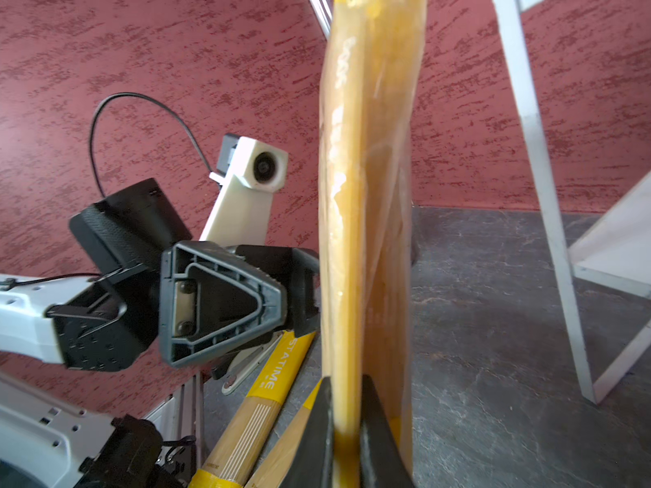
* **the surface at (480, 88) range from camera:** 49 centimeters
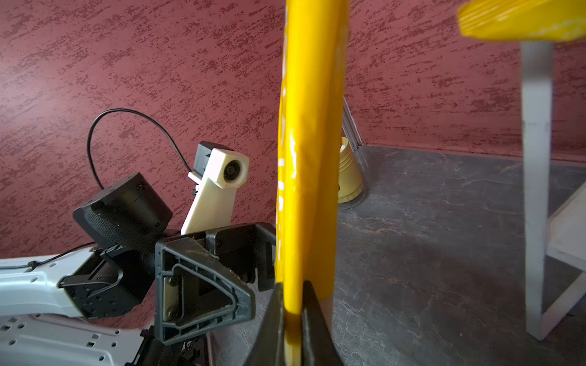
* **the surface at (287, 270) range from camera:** 8 centimeters
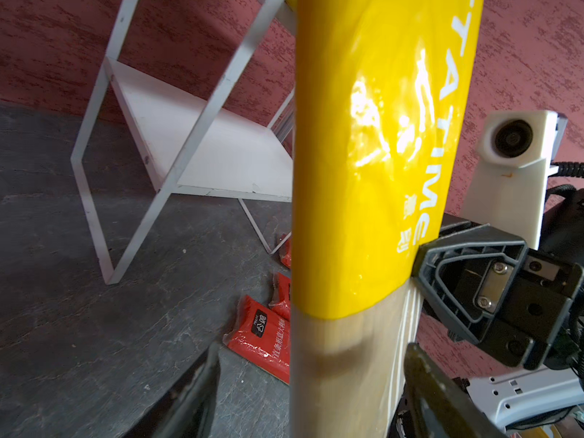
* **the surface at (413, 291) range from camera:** 12 centimeters
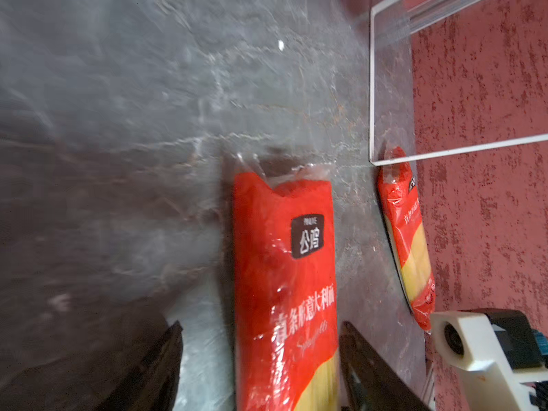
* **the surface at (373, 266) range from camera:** 28 centimeters
